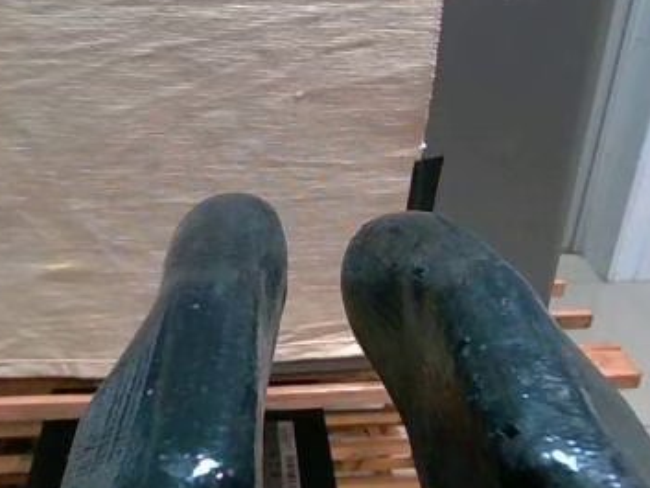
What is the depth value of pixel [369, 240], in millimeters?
I'd say 99 mm.

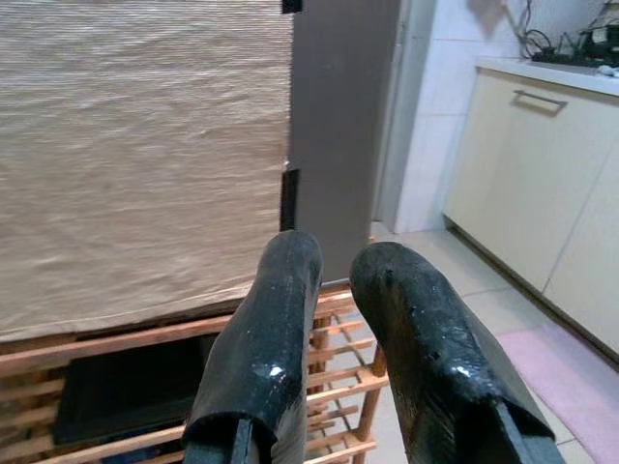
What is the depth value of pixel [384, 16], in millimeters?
I'd say 317 mm.

